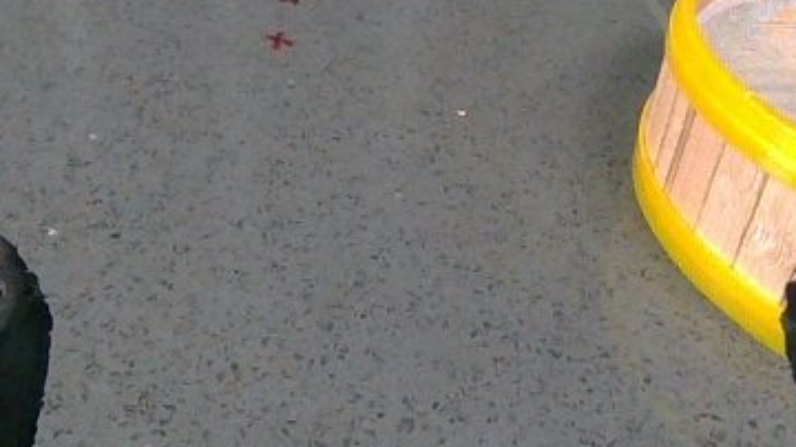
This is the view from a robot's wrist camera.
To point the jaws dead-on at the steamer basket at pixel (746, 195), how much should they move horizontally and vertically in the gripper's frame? 11.4 centimeters to the right, 7.9 centimeters down
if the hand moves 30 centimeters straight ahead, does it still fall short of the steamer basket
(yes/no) no
